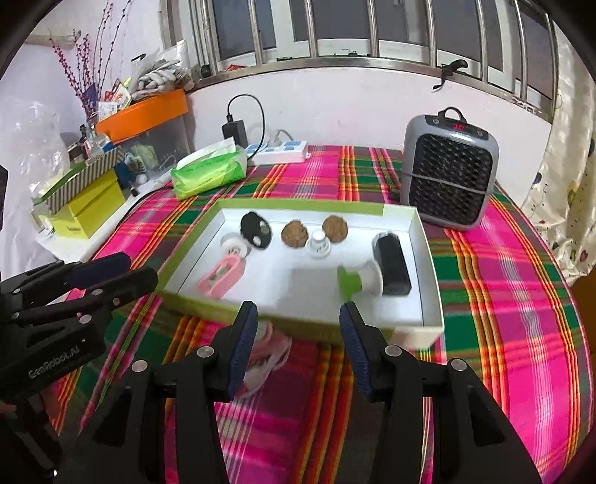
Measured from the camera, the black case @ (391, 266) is 7in away.
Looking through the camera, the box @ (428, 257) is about 7in away.
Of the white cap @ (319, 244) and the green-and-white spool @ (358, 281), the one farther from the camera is the white cap.
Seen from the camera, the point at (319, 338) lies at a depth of 6in.
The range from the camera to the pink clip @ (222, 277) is 8in.
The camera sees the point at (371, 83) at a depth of 15in.
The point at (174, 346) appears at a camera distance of 7in.
